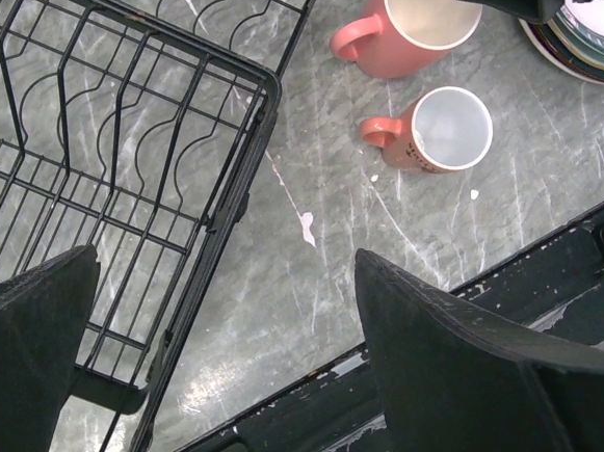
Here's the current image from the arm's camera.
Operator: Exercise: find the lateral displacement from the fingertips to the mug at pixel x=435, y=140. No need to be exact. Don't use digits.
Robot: One hundred eighty-five millimetres to the right.
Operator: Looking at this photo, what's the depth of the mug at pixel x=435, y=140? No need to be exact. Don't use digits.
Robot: Four hundred twenty-one millimetres.
